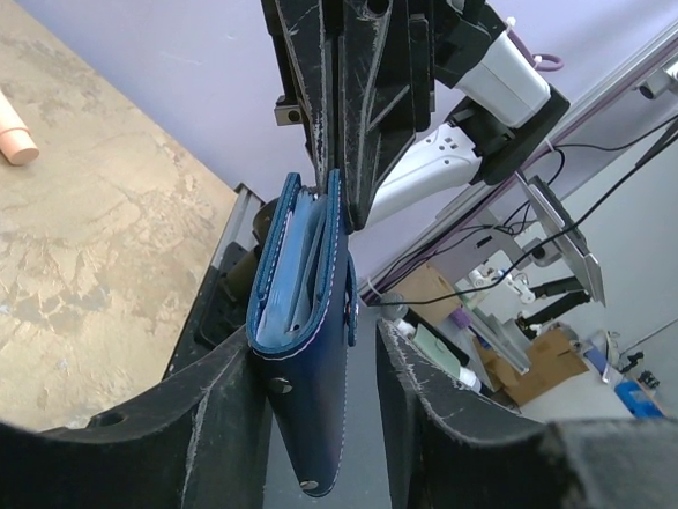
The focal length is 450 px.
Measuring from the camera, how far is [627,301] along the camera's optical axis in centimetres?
258.9

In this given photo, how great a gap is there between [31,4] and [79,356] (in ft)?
1.84

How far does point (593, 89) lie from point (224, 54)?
1.887 feet

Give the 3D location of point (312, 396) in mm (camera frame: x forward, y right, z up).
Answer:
(127, -7, -40)

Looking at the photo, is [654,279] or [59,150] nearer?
[59,150]

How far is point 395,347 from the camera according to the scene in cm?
11.5

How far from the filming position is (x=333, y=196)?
0.479 feet

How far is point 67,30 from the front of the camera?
64.0 cm

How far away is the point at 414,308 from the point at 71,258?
24.89 inches

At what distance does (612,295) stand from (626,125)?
2.22 m

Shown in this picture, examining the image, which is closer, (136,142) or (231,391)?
(231,391)

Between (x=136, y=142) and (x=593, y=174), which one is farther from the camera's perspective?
(x=593, y=174)

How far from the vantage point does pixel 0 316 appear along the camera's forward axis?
12.07 inches

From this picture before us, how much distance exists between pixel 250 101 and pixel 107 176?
0.922 feet

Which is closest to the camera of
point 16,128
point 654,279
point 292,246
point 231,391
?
point 231,391

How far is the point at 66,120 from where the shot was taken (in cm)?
51.5

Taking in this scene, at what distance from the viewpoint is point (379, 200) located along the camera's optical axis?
1.593ft

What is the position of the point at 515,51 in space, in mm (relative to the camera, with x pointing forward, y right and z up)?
(384, 153, 175)

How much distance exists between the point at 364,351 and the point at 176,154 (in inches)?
16.14

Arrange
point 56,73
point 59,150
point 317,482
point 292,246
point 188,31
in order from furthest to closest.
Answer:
1. point 188,31
2. point 56,73
3. point 59,150
4. point 317,482
5. point 292,246

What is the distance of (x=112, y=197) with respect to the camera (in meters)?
0.49

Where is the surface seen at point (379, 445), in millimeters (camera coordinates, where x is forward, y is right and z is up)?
(547, 49, -234)

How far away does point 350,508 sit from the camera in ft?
1.42
